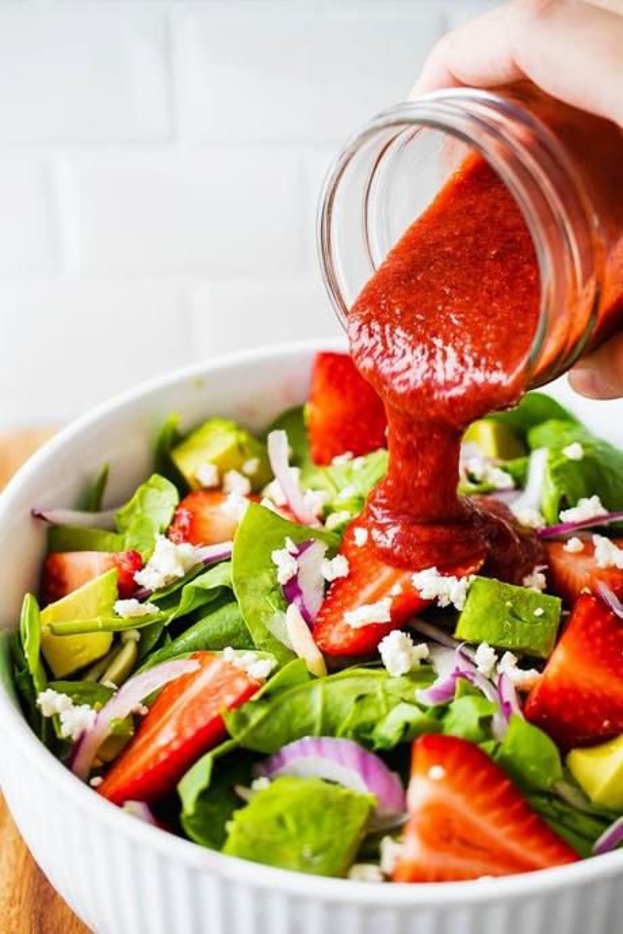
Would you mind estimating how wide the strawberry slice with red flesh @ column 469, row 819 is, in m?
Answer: 0.03
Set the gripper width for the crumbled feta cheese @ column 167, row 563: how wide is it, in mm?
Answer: 12
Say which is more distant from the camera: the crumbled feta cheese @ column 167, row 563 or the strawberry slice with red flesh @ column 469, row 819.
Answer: crumbled feta cheese
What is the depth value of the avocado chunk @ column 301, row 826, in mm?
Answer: 475
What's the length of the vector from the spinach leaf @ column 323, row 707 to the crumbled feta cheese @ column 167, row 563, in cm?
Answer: 8
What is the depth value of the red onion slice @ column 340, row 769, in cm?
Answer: 49
